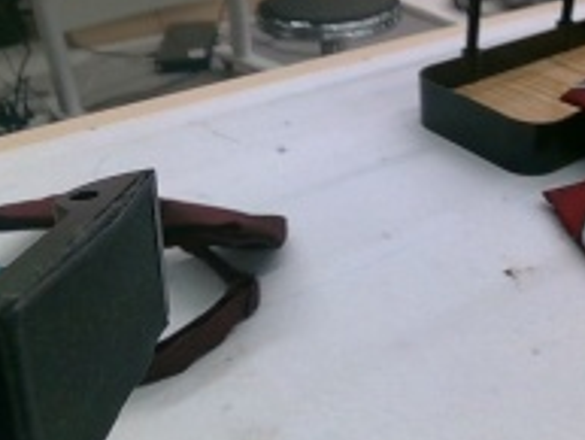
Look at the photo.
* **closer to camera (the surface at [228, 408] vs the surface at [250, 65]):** surface at [228, 408]
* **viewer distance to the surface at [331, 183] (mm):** 328
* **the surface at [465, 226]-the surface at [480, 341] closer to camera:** surface at [480, 341]
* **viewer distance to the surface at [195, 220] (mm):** 257
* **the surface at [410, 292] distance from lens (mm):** 253
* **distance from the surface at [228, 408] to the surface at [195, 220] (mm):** 75
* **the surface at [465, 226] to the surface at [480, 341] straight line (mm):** 72
